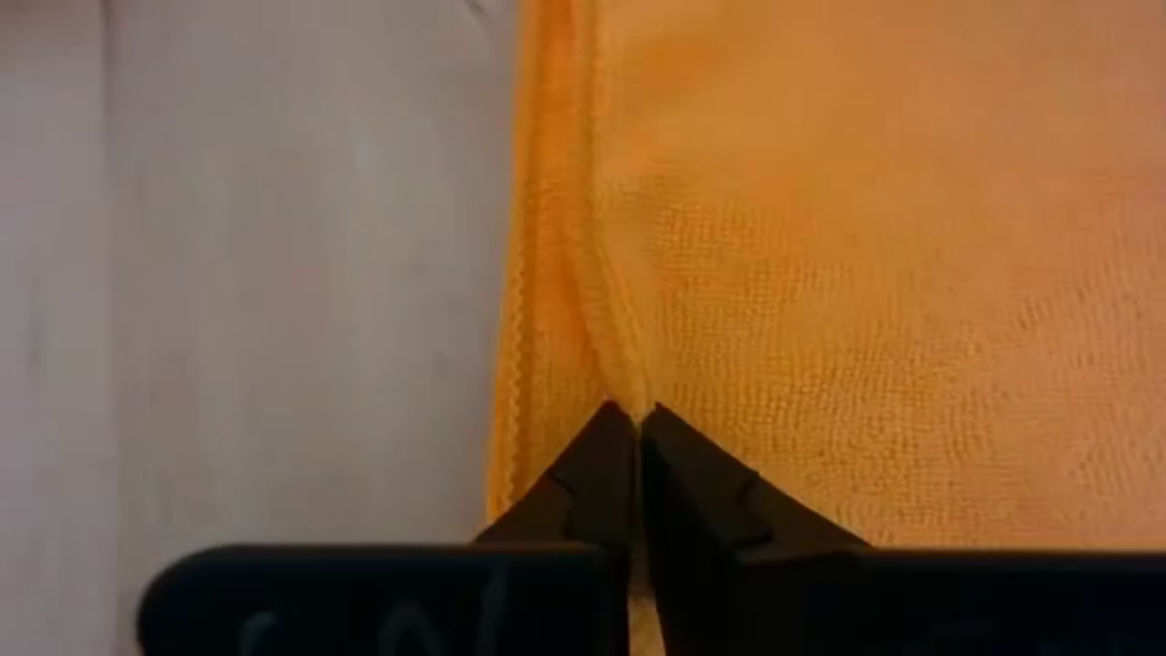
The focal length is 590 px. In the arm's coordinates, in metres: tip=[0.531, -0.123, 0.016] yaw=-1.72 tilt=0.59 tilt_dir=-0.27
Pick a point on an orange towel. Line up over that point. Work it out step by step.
Orange towel: at (840, 243)
Going straight down, the gripper lands at: (634, 439)
Error right in the picture ≈ 0.041 m
Error up in the picture ≈ 0.038 m
Picture right, in the arm's axes = (cos(yaw), sin(yaw)) = (cos(-1.72), sin(-1.72)) = (-0.149, -0.989)
Picture up, in the arm's axes = (-sin(yaw), cos(yaw)) = (0.989, -0.149)
Move = error right · picture right + error up · picture up = 0.041 · (-0.149, -0.989) + 0.038 · (0.989, -0.149) = (0.031, -0.046) m
New position = tip + move = (0.531, -0.123) + (0.031, -0.046) = (0.562, -0.169) m
Length of the move = √(0.031² + (-0.046)²) = 0.055 m
Lined up before the move (within 0.02 m)? 0.055 ≥ 0.02, so no
